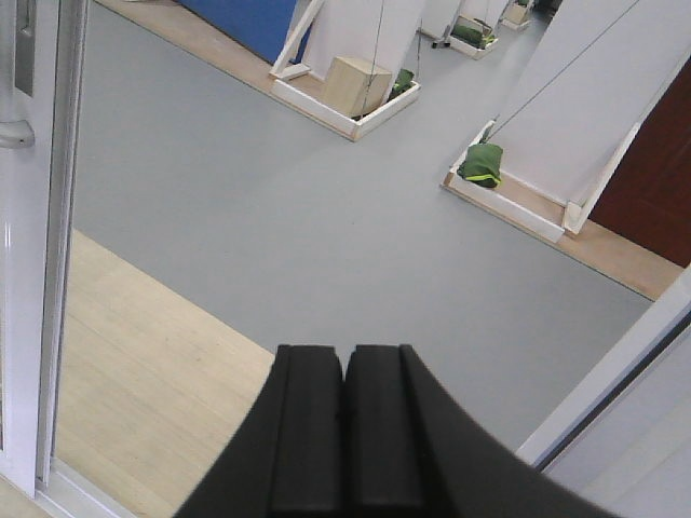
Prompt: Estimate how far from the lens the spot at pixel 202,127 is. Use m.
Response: 2.39 meters.

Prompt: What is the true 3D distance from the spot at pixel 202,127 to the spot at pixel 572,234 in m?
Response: 1.94 meters.

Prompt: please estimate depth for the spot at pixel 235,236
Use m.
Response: 1.85 meters.

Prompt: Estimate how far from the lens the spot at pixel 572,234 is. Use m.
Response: 2.82 meters.

